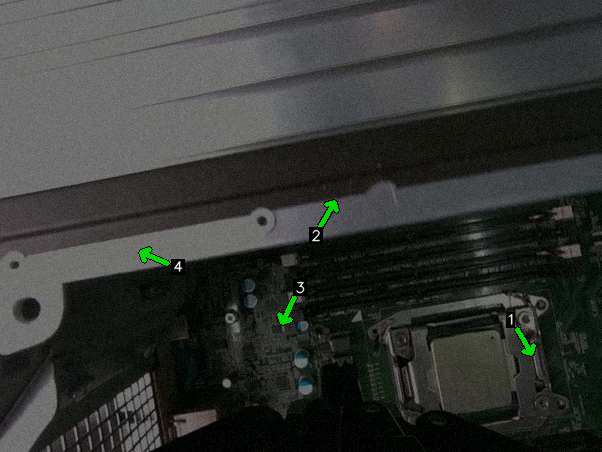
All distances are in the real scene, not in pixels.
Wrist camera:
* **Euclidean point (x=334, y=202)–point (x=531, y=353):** 194 millimeters
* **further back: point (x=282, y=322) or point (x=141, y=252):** point (x=282, y=322)
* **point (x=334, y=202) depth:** 70 millimeters
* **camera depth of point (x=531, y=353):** 203 millimeters
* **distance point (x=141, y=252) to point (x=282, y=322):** 156 millimeters
